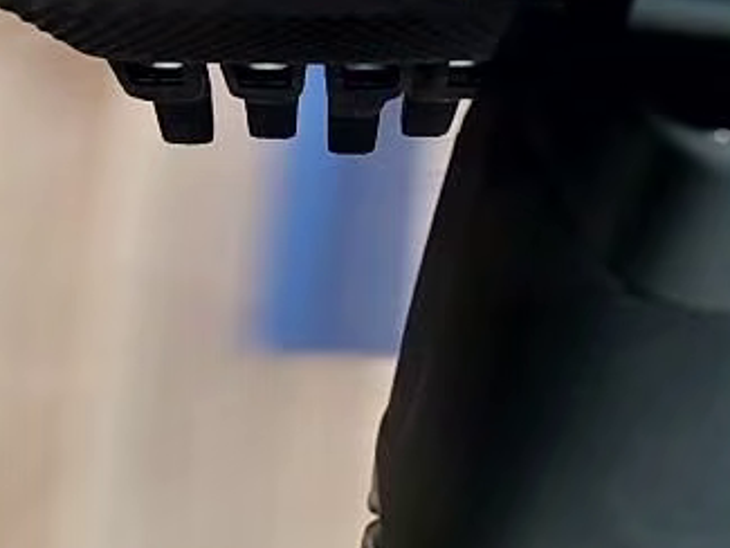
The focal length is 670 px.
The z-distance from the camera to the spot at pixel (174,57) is 8 centimeters.
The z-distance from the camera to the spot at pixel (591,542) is 6 centimeters.
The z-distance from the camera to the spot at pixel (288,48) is 7 centimeters.
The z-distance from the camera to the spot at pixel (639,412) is 5 centimeters.
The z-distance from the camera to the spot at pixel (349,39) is 7 centimeters.
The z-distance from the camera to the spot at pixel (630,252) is 5 centimeters.
